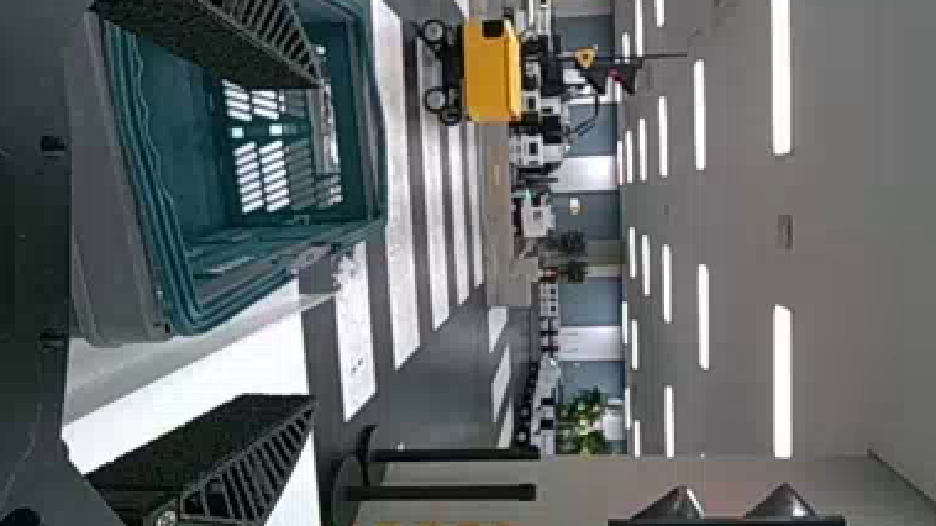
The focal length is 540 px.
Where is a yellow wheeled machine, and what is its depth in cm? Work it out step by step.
Location: (477, 48)
Edge pixels: (470, 20), (470, 117)
Apparent size = 117 - 20 = 97 px
True size ≈ 71.1 cm
Distance = focal length × true size / apparent size = 540 × 71.1 / 97 = 395.8 cm
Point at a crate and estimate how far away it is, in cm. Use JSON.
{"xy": [250, 169], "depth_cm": 50.6}
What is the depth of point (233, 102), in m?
0.499
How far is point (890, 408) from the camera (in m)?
2.733
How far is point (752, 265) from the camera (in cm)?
471.6
